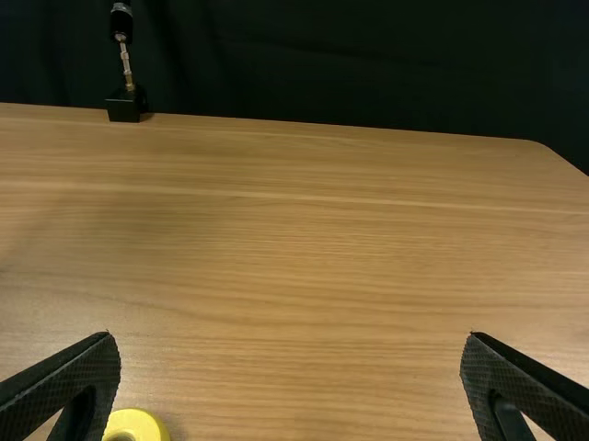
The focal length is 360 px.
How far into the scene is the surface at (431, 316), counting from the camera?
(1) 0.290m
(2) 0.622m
1
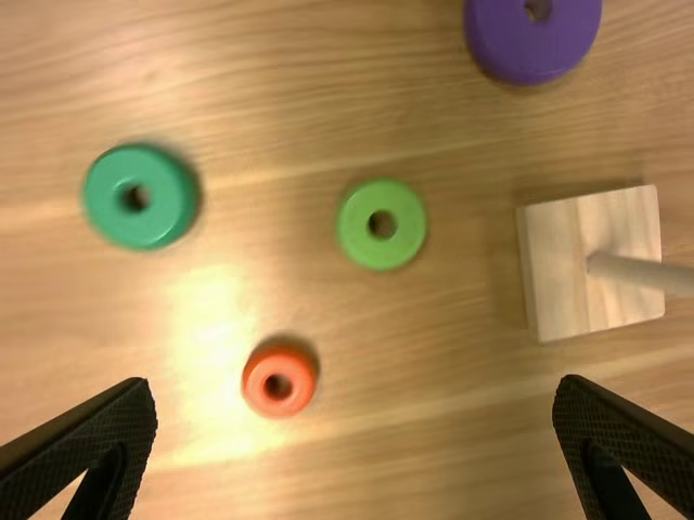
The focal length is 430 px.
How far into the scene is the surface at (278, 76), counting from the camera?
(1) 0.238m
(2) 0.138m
1
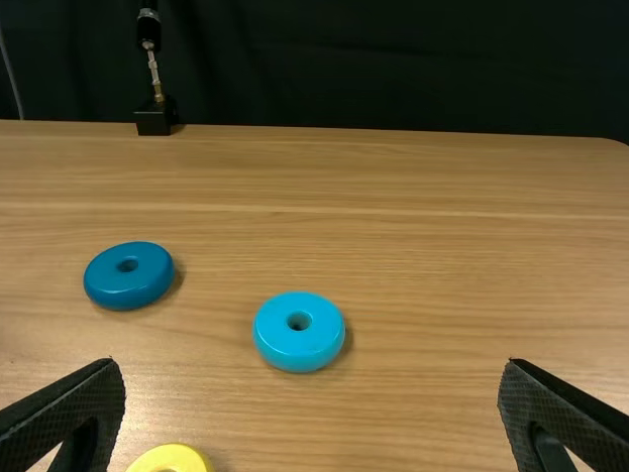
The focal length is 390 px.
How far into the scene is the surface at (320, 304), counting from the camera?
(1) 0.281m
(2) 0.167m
1
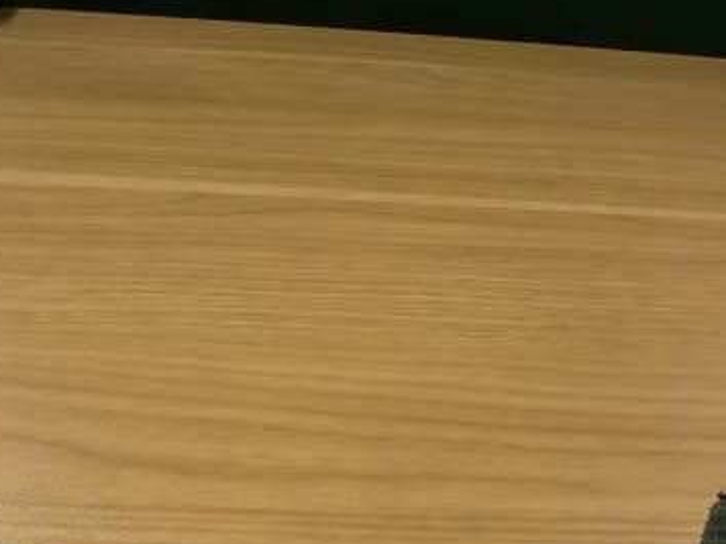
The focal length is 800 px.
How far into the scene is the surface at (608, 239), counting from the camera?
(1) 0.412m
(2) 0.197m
1
